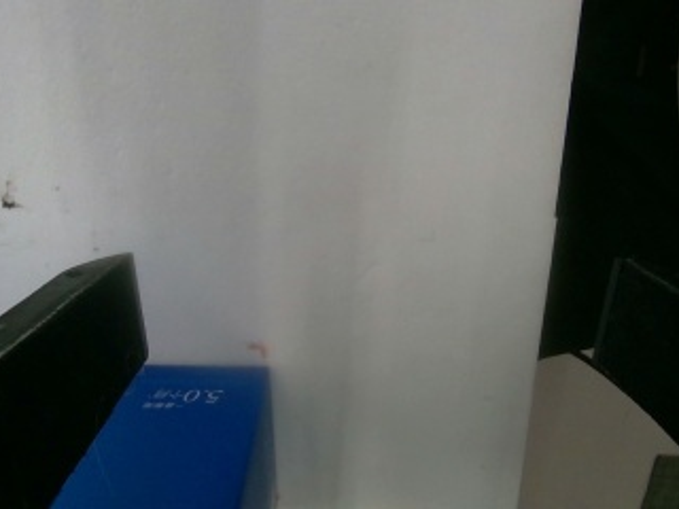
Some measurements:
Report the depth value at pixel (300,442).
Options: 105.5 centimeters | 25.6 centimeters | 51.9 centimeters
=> 25.6 centimeters
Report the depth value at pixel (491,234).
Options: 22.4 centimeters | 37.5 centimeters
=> 22.4 centimeters
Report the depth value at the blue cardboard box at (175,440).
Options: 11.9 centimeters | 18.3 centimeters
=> 18.3 centimeters
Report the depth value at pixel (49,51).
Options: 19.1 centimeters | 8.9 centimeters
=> 19.1 centimeters
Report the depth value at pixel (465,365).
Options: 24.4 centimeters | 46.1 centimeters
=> 24.4 centimeters
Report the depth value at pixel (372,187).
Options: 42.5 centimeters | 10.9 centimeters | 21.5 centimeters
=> 21.5 centimeters
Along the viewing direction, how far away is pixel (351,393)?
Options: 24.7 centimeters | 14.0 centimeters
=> 24.7 centimeters
